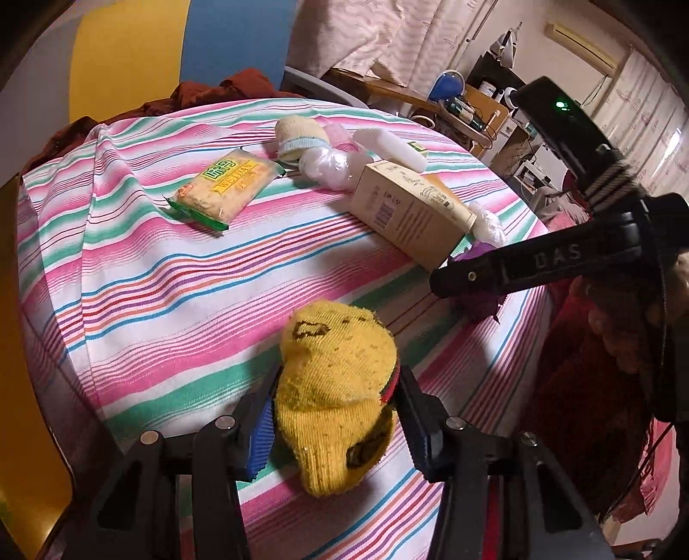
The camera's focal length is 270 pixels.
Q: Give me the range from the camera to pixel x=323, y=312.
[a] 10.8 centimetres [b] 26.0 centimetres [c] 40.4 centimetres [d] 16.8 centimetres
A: a
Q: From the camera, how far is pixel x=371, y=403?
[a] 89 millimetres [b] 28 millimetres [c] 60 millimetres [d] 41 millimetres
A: a
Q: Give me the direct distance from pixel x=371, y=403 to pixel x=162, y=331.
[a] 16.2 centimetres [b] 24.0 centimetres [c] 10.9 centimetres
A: c
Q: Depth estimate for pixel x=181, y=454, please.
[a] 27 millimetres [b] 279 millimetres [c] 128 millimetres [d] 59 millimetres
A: d
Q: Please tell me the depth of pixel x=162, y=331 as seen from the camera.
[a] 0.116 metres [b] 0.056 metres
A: a
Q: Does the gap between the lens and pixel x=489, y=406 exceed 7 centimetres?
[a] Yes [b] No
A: a
